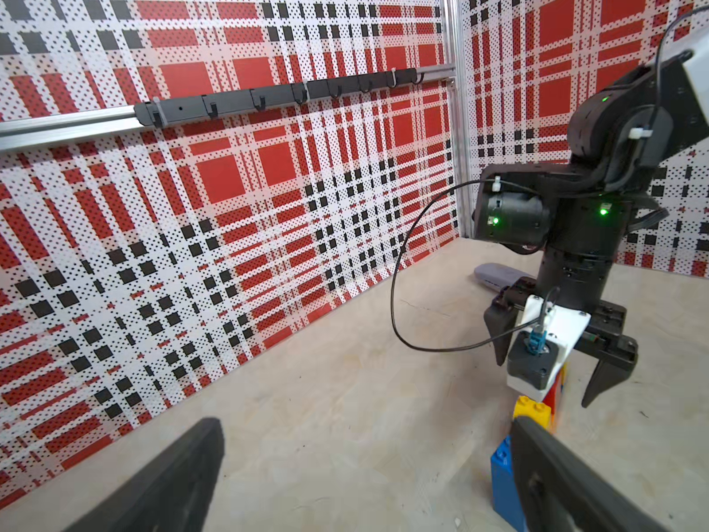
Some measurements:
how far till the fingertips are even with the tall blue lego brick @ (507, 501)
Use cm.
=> approx. 9.6 cm
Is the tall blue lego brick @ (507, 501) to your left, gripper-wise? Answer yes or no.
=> no
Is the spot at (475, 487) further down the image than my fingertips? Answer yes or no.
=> yes
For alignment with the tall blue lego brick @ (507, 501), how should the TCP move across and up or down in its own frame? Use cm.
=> right: 13.8 cm, down: 23.2 cm
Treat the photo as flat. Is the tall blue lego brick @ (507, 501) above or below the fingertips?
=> below
